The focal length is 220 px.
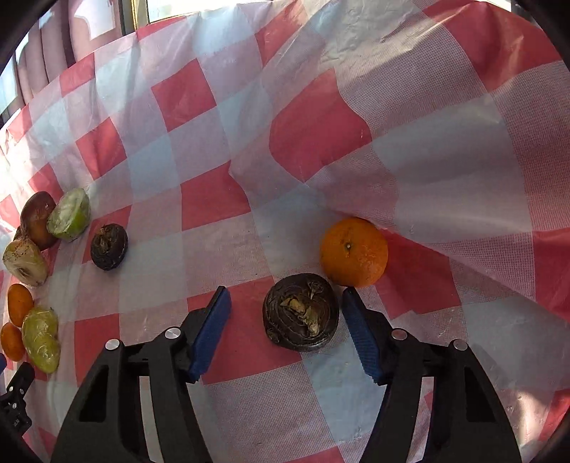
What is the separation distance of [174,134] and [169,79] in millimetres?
58

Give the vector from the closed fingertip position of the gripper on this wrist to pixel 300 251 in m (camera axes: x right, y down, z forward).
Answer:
(0.009, -0.027, 0.015)

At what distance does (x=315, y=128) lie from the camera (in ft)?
0.341

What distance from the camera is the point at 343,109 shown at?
0.087m

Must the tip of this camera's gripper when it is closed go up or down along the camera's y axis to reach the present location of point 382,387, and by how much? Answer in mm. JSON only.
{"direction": "down", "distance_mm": 46}

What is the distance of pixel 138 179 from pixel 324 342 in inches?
8.62

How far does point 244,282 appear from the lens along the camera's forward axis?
13.2 centimetres

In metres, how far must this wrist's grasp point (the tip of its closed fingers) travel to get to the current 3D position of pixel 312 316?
0.034

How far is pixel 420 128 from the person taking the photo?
0.065m

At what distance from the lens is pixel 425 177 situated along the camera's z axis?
72 mm

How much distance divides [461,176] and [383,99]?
0.143 ft

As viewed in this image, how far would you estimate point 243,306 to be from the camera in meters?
0.123

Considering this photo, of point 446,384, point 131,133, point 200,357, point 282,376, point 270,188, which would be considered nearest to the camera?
point 446,384

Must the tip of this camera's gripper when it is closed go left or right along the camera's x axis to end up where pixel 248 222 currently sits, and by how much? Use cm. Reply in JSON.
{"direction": "left", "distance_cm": 2.8}

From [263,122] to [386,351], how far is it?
0.491 feet

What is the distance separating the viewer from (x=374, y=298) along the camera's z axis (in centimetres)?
12.3

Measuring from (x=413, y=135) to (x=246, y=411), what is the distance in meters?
0.149

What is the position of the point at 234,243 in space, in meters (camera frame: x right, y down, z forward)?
(-0.035, 0.005, 0.149)

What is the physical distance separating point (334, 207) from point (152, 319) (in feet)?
0.449

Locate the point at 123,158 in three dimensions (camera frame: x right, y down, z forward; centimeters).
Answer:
(-17.4, -8.3, 17.7)

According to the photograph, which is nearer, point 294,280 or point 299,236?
point 294,280

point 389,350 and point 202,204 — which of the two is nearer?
point 389,350

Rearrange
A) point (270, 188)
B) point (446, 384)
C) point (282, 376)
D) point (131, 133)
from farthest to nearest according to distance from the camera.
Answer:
point (131, 133), point (270, 188), point (282, 376), point (446, 384)

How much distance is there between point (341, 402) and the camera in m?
0.089

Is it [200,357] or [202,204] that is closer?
[200,357]

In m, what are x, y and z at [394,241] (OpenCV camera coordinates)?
(0.058, 0.003, 0.109)

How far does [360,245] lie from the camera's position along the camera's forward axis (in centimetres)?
10.6
